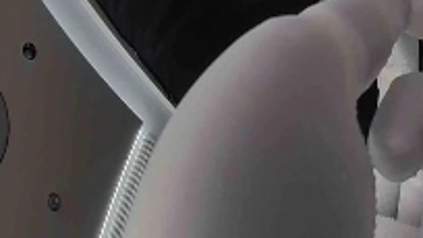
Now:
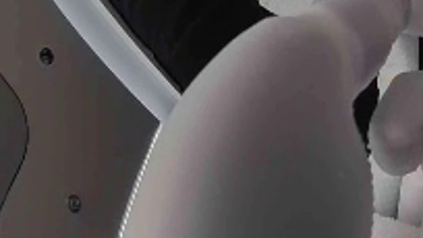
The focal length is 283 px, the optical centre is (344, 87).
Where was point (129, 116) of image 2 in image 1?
[110, 115]
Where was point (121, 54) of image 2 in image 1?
[104, 52]
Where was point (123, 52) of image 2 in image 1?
[106, 50]
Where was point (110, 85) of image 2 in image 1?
[93, 83]
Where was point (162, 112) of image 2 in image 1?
[145, 112]
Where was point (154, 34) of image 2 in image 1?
[138, 33]
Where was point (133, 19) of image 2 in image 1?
[118, 17]
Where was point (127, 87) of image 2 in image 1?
[110, 86]
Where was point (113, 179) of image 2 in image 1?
[93, 178]
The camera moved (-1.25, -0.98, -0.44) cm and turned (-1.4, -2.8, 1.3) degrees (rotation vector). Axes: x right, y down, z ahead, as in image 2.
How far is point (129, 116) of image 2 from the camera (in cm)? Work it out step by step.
Match in image 1: (110, 115)
Lens distortion: too large to triangulate
Depth by eye ≈ 110.4 cm
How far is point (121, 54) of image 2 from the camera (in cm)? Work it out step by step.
Match in image 1: (104, 52)
Lens distortion: too large to triangulate
Depth by eye ≈ 111.4 cm
